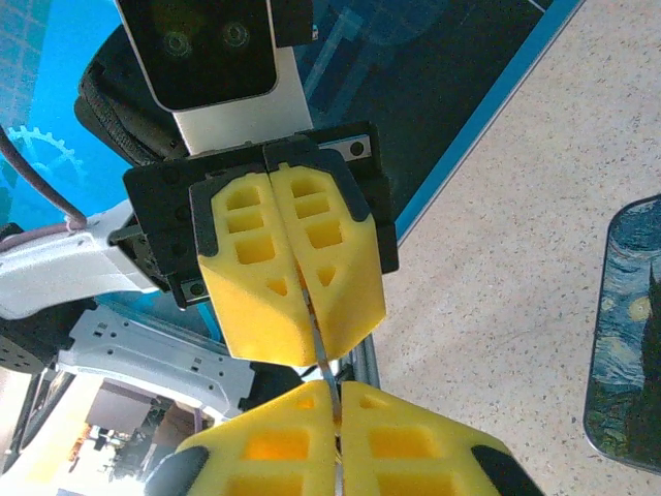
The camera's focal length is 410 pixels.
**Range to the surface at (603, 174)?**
13.2 in.

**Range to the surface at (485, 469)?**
2.2 in.

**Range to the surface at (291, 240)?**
4.3 in.

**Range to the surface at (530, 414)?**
11.7 in.

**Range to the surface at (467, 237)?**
18.9 in.

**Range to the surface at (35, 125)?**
24.7 in.

